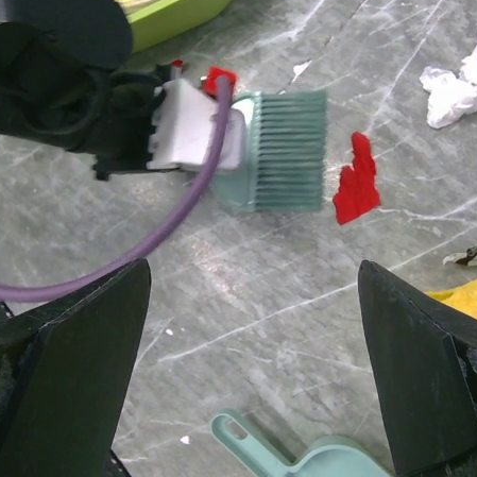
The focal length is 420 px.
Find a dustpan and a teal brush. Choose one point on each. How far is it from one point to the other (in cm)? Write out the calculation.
Dustpan: pixel (338, 456), depth ≈ 37.1 cm
Teal brush: pixel (278, 174), depth ≈ 41.1 cm
Gap across the image ≈ 26.1 cm
Depth gap = 41.1 - 37.1 = 4.0 cm
Distance = √(gap across the image² + depth gap²) = √(26.1² + 4.0²) = 26.4 cm
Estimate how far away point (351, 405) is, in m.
0.38
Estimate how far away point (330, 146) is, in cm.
40.0
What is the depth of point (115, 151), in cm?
30.6
